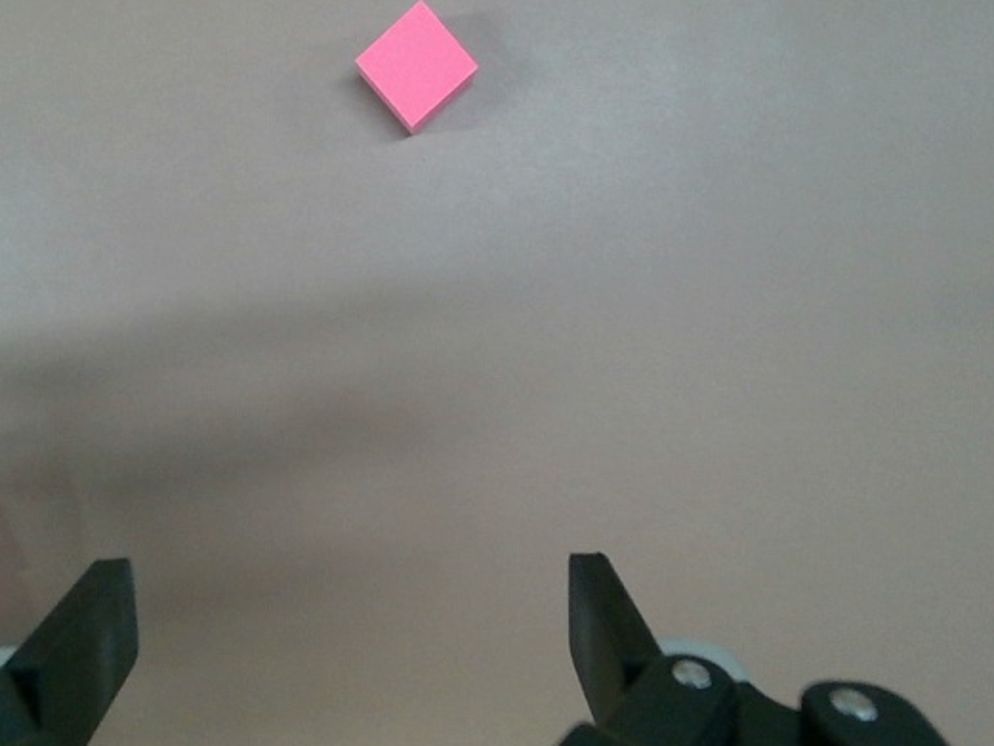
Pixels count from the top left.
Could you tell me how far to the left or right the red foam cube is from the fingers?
Right: 0.023 m
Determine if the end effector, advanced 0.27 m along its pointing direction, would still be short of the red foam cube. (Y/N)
Y
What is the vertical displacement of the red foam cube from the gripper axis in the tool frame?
Up: 0.175 m
